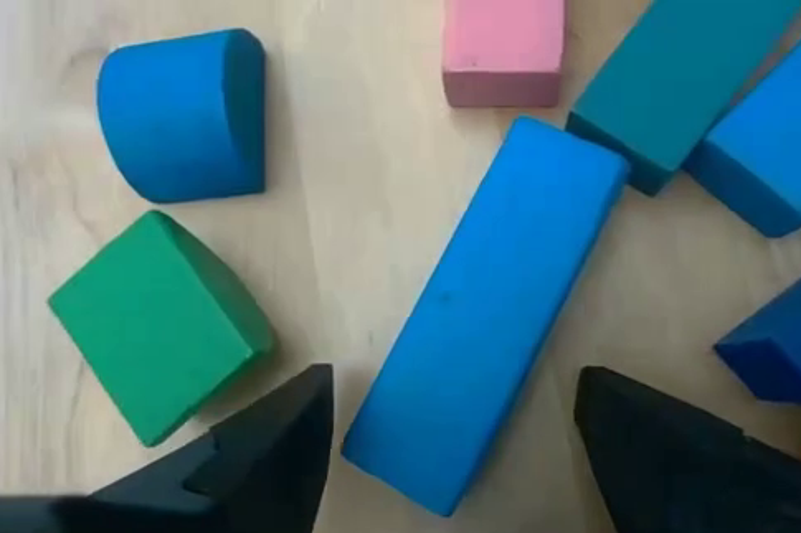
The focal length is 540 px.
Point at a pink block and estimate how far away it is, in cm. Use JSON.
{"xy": [504, 47], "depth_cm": 10.5}
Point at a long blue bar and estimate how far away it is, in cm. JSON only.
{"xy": [484, 306], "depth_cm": 9.8}
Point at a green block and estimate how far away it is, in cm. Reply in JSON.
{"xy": [159, 322], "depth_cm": 10.1}
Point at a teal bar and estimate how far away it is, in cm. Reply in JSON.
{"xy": [674, 75], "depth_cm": 10.0}
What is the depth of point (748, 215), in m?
0.10
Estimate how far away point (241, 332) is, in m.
0.10
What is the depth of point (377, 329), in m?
0.12
